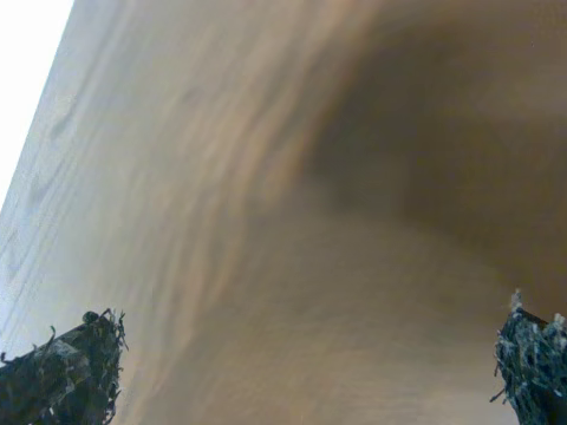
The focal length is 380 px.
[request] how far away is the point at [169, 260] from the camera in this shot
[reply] about 0.251 m
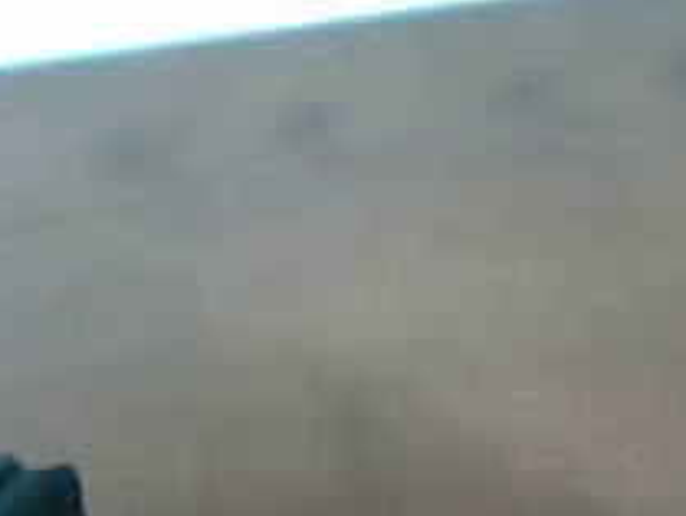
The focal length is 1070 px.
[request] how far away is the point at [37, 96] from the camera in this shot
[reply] about 0.604 m
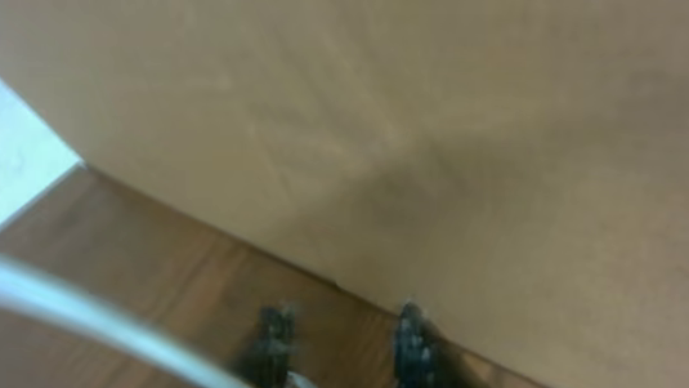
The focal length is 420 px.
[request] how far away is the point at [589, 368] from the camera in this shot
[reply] about 0.196 m
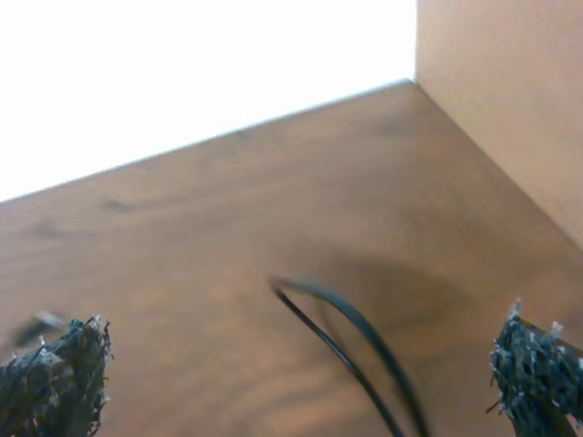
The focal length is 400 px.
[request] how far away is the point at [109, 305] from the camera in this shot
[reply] about 0.345 m
